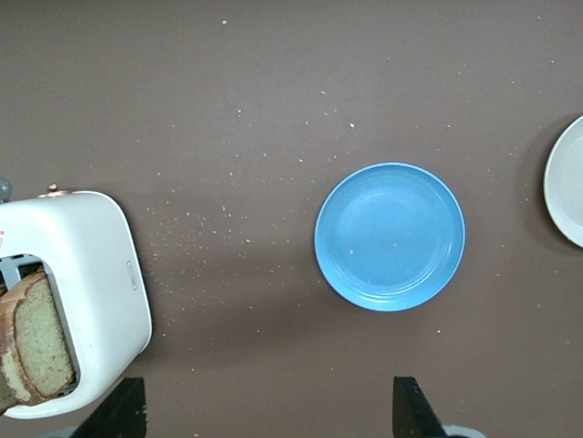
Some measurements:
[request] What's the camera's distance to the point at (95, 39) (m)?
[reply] 0.533
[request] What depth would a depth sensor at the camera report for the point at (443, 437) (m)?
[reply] 0.110
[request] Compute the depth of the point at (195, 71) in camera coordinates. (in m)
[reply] 0.540
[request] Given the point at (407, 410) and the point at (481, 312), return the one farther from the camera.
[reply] point at (481, 312)
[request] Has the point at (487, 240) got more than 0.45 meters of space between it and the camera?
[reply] yes
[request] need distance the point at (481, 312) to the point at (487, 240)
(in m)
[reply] 0.104
